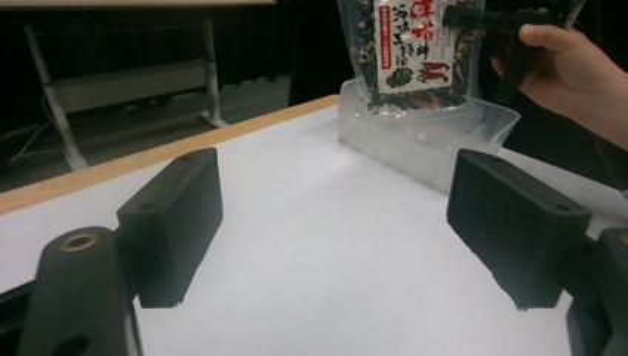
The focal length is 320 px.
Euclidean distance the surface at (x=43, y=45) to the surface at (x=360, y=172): 68 in
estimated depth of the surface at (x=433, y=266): 13 in
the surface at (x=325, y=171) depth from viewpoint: 18 in
